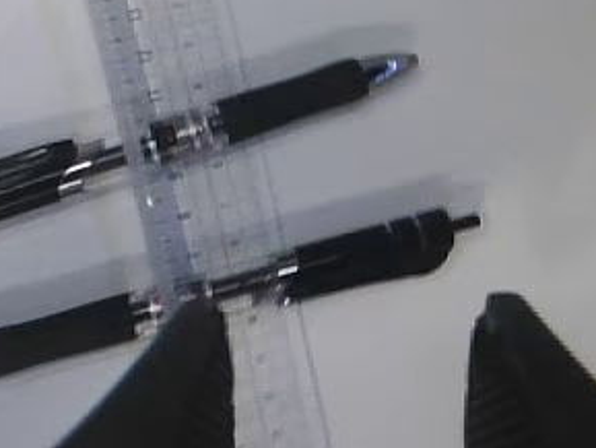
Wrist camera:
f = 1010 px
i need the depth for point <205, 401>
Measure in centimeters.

10.0

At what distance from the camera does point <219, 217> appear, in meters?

0.261

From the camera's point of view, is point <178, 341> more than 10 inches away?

nope

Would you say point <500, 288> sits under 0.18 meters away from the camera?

nope

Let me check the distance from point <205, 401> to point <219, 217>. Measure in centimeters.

16.3

